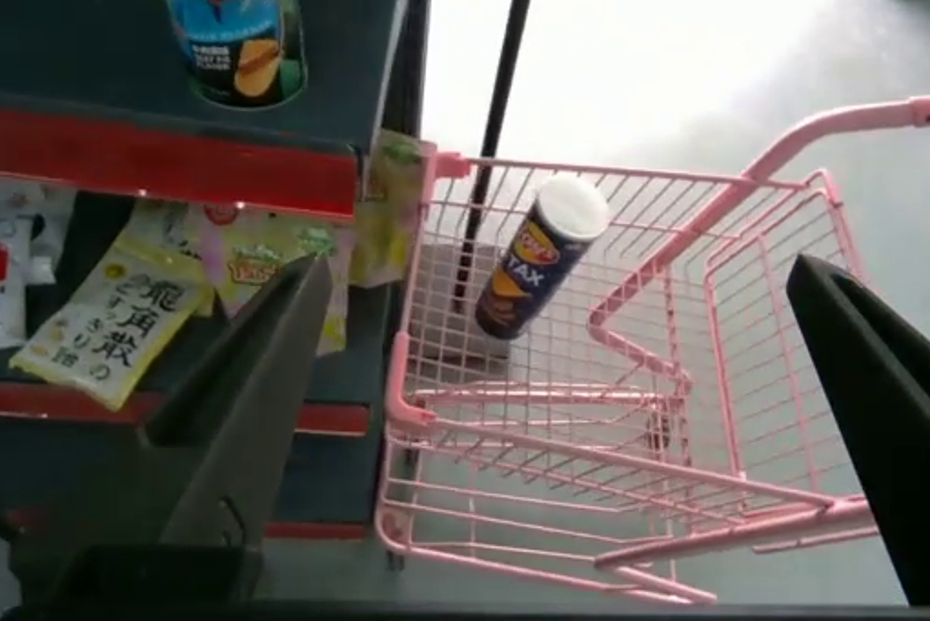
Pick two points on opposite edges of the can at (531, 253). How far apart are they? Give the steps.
Real size ≈ 5.9 cm
Opposite edges: (512, 241), (565, 276)
Apparent size = √((565 − 512)² + (276 − 241)²) = 64 px
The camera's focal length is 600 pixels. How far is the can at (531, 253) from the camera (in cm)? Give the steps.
Depth = focal length × real size / apparent size = 600 × 5.9 / 64 = 55.3 cm
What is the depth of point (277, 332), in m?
0.10
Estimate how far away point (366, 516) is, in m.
1.01
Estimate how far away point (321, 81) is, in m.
0.36
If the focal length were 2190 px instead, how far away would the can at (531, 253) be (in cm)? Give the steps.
Depth = focal length × real size / apparent size = 2190 × 5.9 / 64 = 201.9 cm
